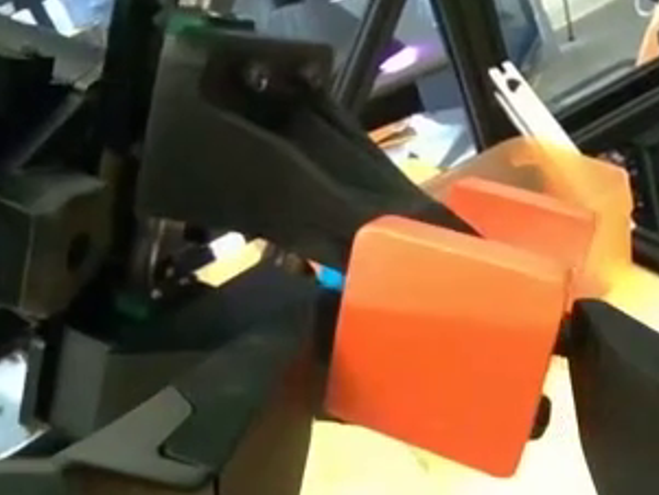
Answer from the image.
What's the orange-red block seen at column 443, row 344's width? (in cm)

3.0

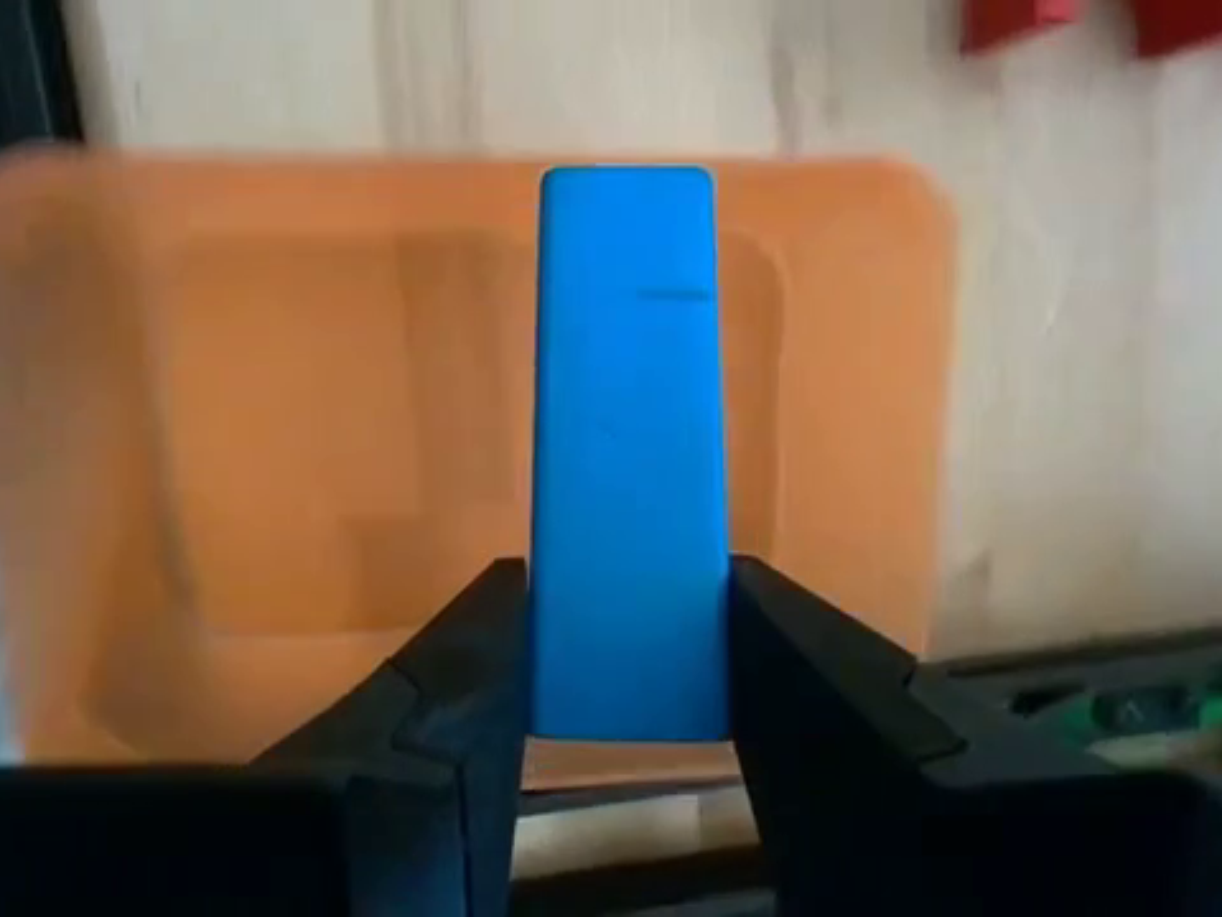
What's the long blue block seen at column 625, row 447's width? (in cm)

2.3

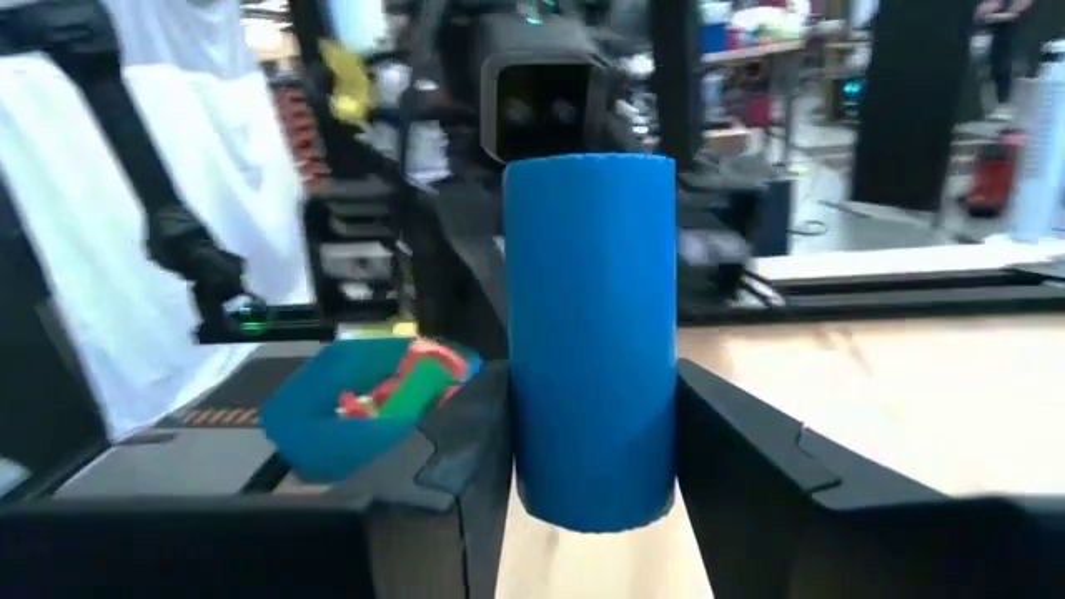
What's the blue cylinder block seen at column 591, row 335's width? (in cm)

2.7

